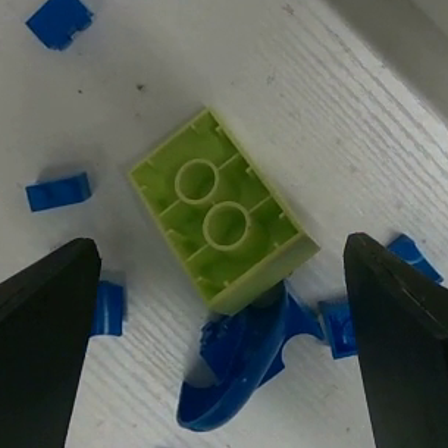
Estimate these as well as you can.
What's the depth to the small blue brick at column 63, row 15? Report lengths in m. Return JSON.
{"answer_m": 0.160}
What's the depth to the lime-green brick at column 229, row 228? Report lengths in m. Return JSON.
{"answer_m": 0.156}
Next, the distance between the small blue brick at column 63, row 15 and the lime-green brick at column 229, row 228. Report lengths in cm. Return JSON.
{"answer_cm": 7.5}
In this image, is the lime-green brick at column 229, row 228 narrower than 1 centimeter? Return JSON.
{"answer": false}
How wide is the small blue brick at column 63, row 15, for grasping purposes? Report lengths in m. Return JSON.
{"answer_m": 0.016}
